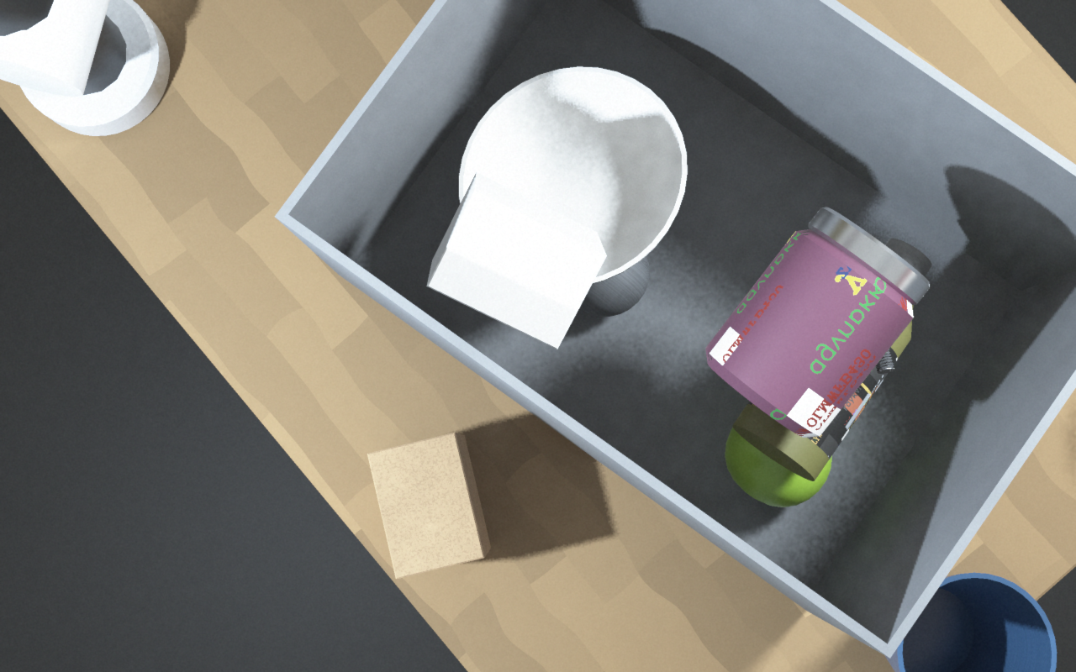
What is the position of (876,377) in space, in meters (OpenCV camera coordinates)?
(0.196, 0.024, 0.805)

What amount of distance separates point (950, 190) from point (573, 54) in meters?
0.266

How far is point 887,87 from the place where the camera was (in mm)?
762

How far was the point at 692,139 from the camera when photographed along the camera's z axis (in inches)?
36.69

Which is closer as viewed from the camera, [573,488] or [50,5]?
[50,5]

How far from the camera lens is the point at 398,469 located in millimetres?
819

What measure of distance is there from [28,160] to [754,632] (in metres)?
1.197

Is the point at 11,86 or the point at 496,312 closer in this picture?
the point at 496,312

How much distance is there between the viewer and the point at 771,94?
89.2 cm

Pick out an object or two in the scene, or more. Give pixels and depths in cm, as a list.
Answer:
- jar [816, 322]: 71.4 cm
- box [429, 504]: 81.7 cm

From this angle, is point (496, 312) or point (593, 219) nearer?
point (496, 312)

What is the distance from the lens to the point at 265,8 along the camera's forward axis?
0.945 metres

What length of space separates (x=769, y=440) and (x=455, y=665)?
37.83 inches

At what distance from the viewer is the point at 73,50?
807mm

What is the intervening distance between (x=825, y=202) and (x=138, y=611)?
1.087 metres

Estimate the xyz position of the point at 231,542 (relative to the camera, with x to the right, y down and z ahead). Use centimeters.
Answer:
(-37.0, 24.9, 167.7)

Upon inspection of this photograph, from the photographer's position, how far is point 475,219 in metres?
0.738

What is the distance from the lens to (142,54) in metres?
0.907
